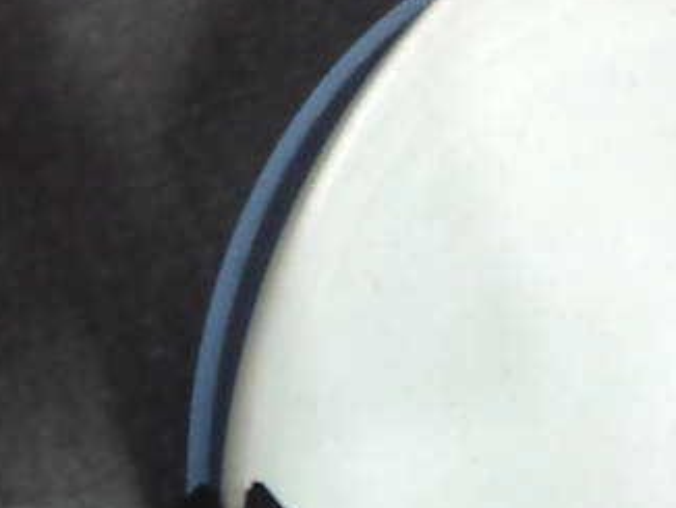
At which pixel can you see a white plate, and how far away, in centimetres?

(571, 328), 15.9 centimeters

